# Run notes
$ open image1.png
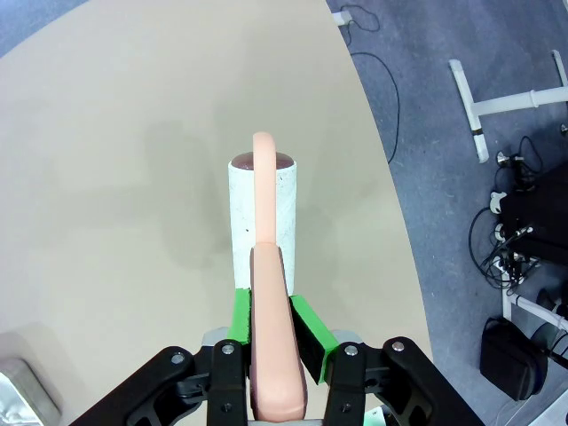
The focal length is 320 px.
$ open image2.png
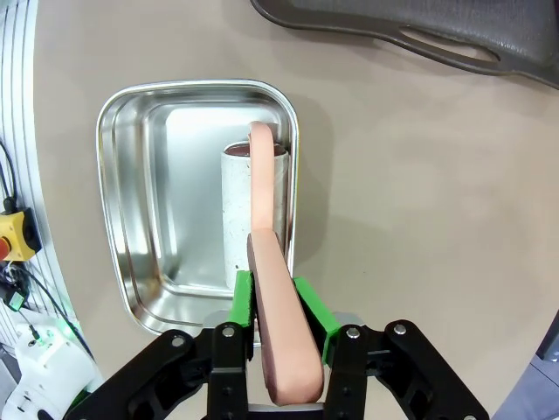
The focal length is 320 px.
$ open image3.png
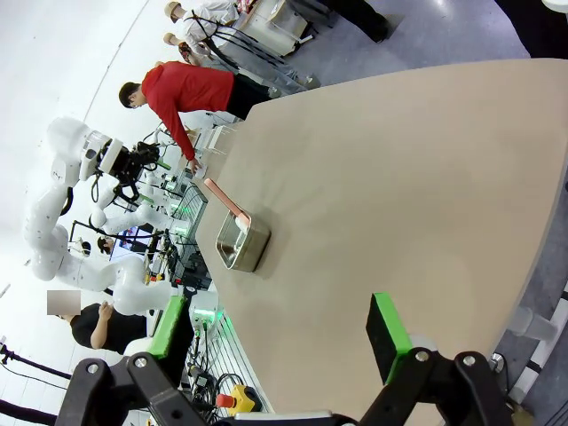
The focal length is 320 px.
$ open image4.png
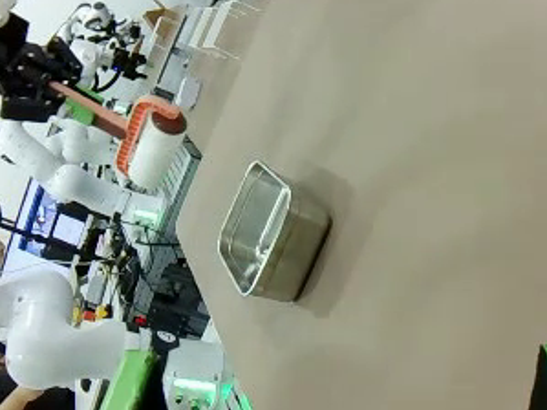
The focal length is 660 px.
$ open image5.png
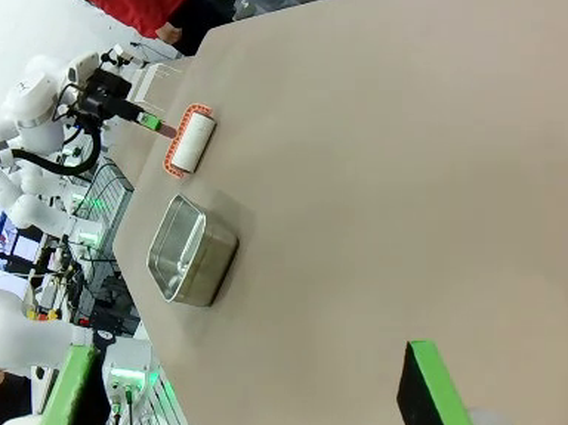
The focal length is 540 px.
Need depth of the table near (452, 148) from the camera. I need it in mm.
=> 432
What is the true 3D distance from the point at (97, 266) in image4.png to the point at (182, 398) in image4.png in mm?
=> 1819
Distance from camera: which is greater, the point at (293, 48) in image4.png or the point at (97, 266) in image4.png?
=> point at (97, 266) in image4.png
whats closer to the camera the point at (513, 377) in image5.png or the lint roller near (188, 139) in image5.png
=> point at (513, 377) in image5.png
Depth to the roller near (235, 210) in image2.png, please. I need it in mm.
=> 198
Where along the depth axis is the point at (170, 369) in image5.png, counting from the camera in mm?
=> 733
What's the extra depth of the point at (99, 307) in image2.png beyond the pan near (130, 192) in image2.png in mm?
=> 75
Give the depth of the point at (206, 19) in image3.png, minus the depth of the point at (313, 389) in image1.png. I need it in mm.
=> 2166
